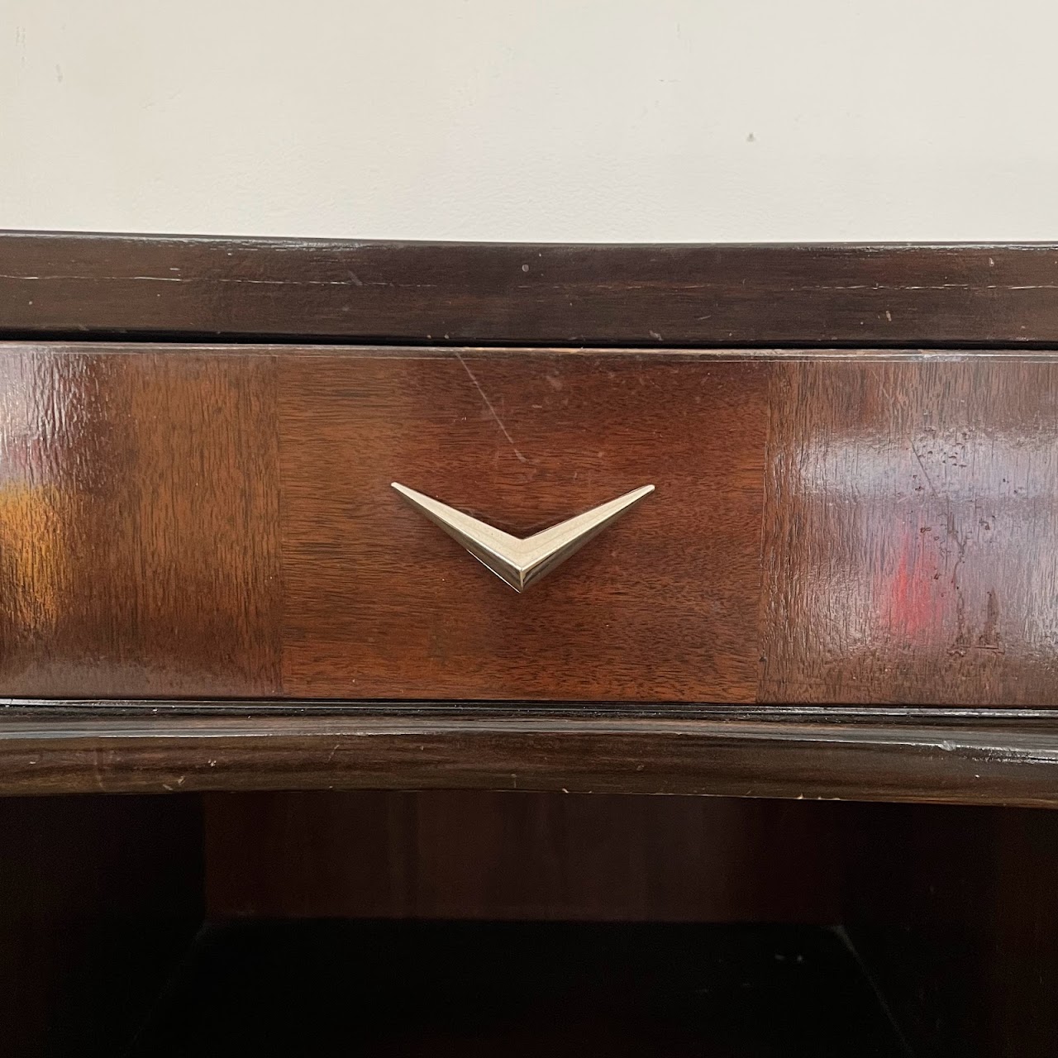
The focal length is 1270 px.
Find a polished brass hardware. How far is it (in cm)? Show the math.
Pixel: (517, 549)
Endpoints: (393, 486), (650, 492)
Span in pixels = sqrt((650 - 393)^2 + (492 - 486)^2) = 257 px
Actual span ≈ 9.0 cm
Depth = focal length * actual span / span in pixels = 1270 * 9.0 / 257 = 44.5 cm
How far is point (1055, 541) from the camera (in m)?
0.44
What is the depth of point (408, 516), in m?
0.45
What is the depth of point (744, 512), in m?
0.45
